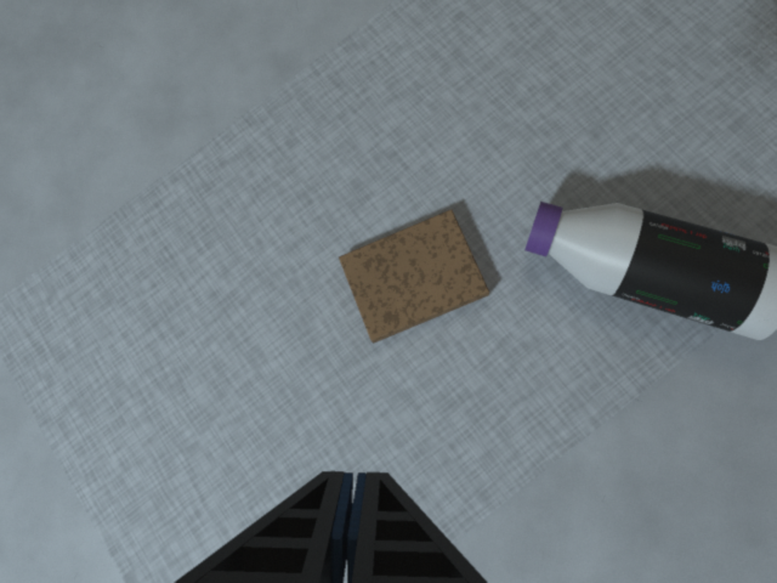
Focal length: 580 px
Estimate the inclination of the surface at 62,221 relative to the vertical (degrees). Roughly 90 deg
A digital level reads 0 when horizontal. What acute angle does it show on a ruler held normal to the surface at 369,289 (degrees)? Roughly 90 deg
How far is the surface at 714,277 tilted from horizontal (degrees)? Roughly 19 deg
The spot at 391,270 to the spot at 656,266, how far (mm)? Roughly 149mm
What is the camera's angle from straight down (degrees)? Roughly 15 deg
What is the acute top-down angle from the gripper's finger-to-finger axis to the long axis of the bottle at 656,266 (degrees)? Roughly 18 deg
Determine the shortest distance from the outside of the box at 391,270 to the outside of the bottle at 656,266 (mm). Roughly 29mm
